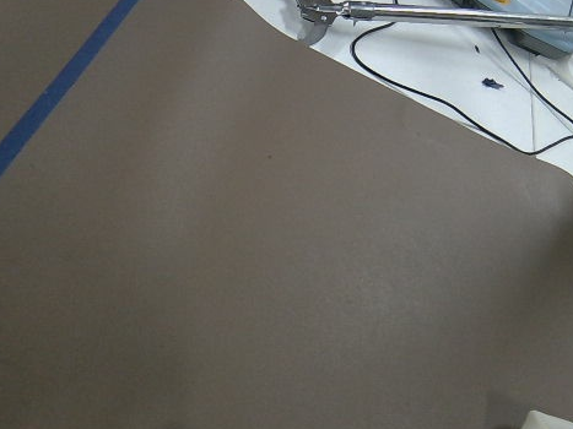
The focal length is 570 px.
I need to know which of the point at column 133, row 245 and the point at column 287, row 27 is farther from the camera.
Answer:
point at column 287, row 27
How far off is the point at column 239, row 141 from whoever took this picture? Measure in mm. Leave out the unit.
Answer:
342
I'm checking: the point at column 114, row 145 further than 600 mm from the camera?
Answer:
No.
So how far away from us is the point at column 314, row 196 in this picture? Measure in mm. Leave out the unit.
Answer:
340
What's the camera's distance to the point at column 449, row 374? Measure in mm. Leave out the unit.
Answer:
308
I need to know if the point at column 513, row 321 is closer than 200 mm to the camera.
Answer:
No.
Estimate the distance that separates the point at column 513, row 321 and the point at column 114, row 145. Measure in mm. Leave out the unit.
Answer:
255
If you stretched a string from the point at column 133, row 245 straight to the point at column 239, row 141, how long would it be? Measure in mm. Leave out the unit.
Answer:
98
